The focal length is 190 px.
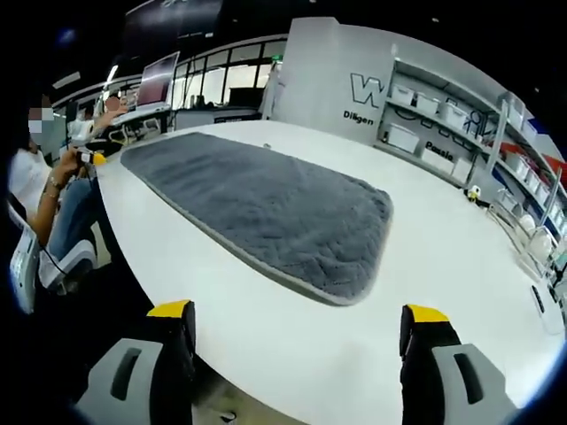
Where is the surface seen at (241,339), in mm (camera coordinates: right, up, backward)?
(-38, -88, -113)

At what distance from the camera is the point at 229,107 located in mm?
2266

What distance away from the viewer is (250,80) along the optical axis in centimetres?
323.2

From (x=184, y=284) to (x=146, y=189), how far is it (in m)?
0.228

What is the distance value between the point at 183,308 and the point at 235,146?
484mm

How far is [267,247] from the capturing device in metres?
0.192

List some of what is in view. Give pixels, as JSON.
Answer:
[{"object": "person", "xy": [39, 190]}]

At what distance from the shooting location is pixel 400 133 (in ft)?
5.980

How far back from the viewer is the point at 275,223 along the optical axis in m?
0.229

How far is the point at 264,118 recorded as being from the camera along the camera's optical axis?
8.307 feet

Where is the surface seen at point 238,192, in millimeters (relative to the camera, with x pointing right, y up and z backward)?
(-83, 42, -277)

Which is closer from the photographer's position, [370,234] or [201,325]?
[201,325]

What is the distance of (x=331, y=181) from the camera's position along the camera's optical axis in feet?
1.217

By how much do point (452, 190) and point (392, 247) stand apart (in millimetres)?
828

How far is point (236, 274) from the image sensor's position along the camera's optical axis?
0.534ft

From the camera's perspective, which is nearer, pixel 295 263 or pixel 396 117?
pixel 295 263

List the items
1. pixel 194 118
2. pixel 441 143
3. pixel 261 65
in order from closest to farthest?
pixel 441 143
pixel 194 118
pixel 261 65

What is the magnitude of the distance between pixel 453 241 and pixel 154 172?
62.4 centimetres
